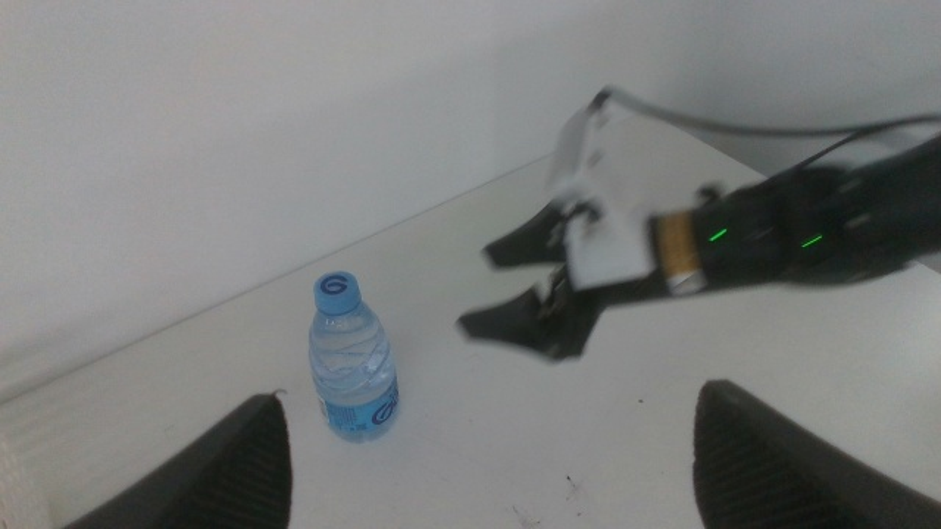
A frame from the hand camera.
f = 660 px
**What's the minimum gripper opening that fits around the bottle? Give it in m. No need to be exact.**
That'd be about 0.06 metres.

